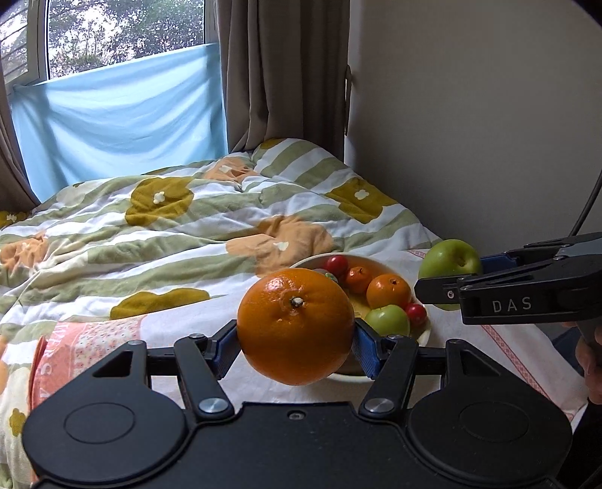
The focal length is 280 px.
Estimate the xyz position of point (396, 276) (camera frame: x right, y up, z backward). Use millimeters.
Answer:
(127, -20, -344)

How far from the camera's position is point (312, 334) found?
0.376ft

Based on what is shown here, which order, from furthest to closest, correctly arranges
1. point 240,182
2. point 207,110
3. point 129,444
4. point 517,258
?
point 207,110 > point 240,182 > point 517,258 > point 129,444

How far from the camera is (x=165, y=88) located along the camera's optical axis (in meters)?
1.068

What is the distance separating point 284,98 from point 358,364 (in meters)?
1.155

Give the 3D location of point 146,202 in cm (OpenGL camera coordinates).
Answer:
(-51.1, 20.0, -84.3)

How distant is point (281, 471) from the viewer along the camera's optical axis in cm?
4.2

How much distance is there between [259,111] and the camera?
106.5cm

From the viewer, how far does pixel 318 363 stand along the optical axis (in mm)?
117

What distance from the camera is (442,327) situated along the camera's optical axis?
1.121ft

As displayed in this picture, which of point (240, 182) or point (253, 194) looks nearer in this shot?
point (253, 194)

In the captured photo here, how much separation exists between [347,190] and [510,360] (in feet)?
2.574

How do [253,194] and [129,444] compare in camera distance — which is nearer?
[129,444]

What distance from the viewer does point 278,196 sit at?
873 millimetres

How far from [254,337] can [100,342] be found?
311mm

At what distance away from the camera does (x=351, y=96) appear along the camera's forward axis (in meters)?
1.222

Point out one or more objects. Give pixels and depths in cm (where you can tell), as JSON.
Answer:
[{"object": "green apple", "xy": [387, 320], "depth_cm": 28.6}, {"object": "cream bowl", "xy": [423, 336]}, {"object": "wall", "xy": [470, 131], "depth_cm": 72.1}]

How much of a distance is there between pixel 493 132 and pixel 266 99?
0.885 metres
